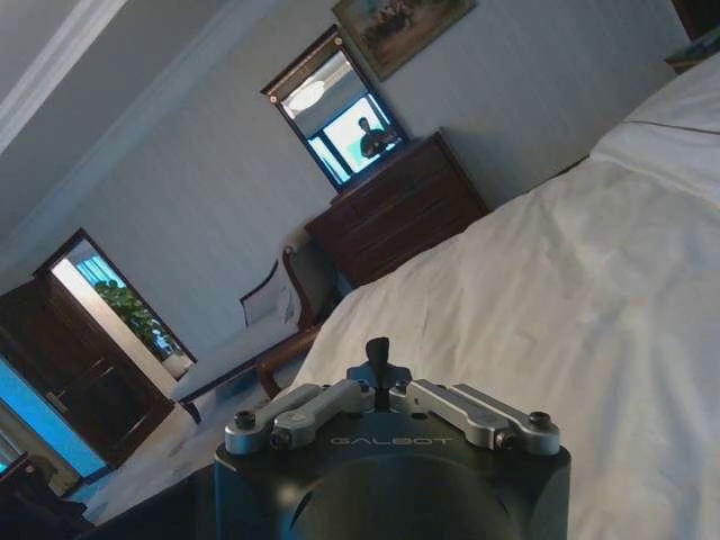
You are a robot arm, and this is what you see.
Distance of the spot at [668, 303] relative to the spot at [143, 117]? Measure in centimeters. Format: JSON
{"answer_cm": 407.6}
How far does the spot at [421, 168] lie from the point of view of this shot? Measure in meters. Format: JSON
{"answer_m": 2.956}
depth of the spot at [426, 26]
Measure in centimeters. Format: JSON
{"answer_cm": 306.1}
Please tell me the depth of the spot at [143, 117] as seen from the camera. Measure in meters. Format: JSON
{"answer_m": 3.727}
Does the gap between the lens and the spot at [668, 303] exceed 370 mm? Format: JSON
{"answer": true}
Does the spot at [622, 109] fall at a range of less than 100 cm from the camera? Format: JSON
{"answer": false}
